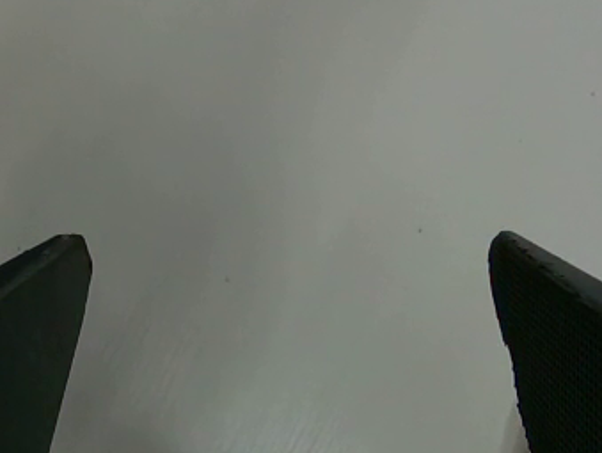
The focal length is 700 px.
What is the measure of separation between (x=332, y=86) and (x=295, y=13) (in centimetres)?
5.0

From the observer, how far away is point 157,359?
37.3 centimetres

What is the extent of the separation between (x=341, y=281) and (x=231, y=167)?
0.306ft

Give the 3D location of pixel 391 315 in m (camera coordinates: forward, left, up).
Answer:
(0.425, -0.054, -0.053)

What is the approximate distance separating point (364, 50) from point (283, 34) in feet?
0.180

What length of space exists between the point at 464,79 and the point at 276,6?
0.136 meters

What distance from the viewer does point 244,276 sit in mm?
393

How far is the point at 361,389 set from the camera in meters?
0.414

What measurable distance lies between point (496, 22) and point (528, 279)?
1.270 feet

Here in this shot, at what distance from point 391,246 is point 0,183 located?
226 mm

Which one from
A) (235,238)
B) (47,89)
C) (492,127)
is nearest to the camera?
(47,89)

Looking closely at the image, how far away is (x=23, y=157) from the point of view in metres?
0.355

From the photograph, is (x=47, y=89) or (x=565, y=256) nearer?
(x=47, y=89)

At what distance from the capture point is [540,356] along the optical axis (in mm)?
120

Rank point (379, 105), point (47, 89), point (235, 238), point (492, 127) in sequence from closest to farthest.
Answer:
1. point (47, 89)
2. point (235, 238)
3. point (379, 105)
4. point (492, 127)

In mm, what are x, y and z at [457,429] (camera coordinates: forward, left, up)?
(435, -94, -122)

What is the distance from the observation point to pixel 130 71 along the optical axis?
37.7 cm

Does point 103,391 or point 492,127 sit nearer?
point 103,391

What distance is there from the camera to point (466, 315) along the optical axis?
1.453ft

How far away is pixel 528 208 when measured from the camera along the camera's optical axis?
46.6cm

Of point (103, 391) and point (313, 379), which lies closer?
point (103, 391)

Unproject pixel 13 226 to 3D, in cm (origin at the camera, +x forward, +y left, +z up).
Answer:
(35.1, 14.7, 0.0)

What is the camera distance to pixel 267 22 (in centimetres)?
40.9
